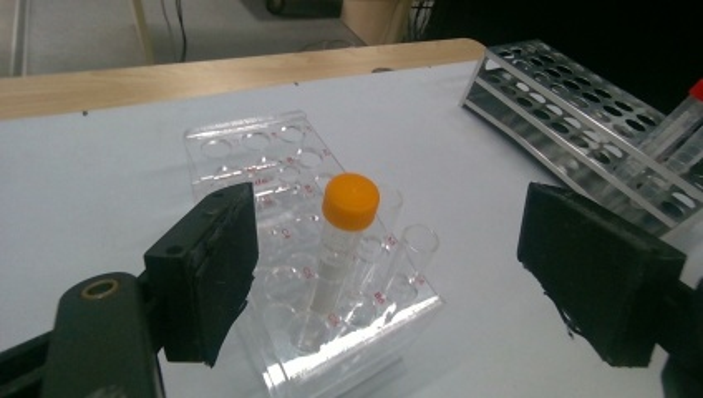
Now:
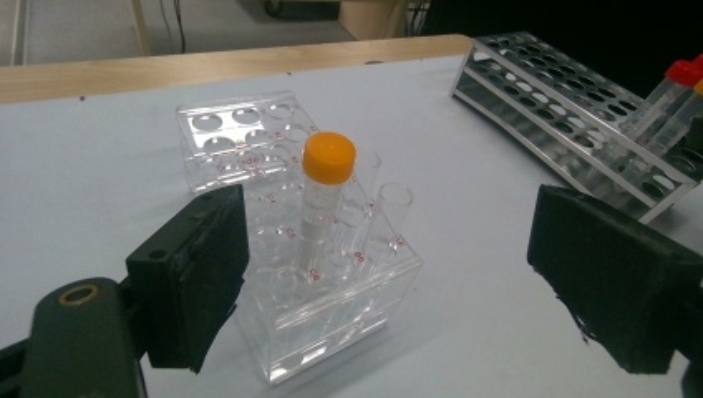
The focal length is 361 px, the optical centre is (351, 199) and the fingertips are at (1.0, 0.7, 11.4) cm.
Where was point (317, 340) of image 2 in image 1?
[335, 383]
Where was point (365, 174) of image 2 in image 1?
[387, 213]
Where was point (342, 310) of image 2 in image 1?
[361, 355]
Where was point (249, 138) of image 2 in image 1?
[259, 163]
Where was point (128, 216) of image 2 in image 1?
[133, 240]
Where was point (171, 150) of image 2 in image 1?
[177, 169]
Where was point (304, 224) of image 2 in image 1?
[322, 265]
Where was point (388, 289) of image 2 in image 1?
[409, 331]
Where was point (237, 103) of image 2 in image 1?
[247, 125]
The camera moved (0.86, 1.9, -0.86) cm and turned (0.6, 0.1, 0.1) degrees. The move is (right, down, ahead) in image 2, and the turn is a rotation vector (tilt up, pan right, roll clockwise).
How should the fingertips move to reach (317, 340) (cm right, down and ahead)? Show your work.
In image 1: (335, 383)
Lens distortion: small
With the camera's turn undone = (335, 383) rotated by (-0.6, -0.1, -0.1) degrees = (335, 388)
Shift in y = 388 − 340 = 48 px
Pixels from centre = 388 − 199 = 189 px
Depth = (focal length × move down − pixels from centre × move ahead) / shift = (361 × 1.9 − 189 × (-0.86)) / 48 = (685.9 − (-162.54)) / 48 = 848.44 / 48 = 17.7 cm
Right of the camera = (x − centre x) × depth / focal length = (317 − 351) × 17.7 / 361 = -1.7 cm
Down from the camera = (y − centre y) × depth / focal length = (340 − 199) × 17.7 / 361 = 6.9 cm
Offset = (right, down, depth) − fingertips = (-1.7, 6.9, 17.7) − (1.0, 0.7, 11.4) = (-2.7, 6.2, 6.3) cm
Is that point where the fingertips would close? no
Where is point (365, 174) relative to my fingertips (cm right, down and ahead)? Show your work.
In image 1: (387, 213)
Lens distortion: small
With the camera's turn undone = (387, 213) rotated by (-0.6, -0.1, -0.1) degrees = (386, 217)
Shift in y = 217 − 174 = 43 px
Pixels from centre = 217 − 199 = 18 px
Depth = (focal length × move down − pixels from centre × move ahead) / shift = (361 × 1.9 − 18 × (-0.86)) / 43 = (685.9 − (-15.48)) / 43 = 701.38 / 43 = 16.3 cm
Right of the camera = (x − centre x) × depth / focal length = (365 − 351) × 16.3 / 361 = 0.6 cm
Down from the camera = (y − centre y) × depth / focal length = (174 − 199) × 16.3 / 361 = -1.1 cm
Offset = (right, down, depth) − fingertips = (0.6, -1.1, 16.3) − (1.0, 0.7, 11.4) = (-0.4, -1.8, 4.9) cm
Is that point where the fingertips would close? no
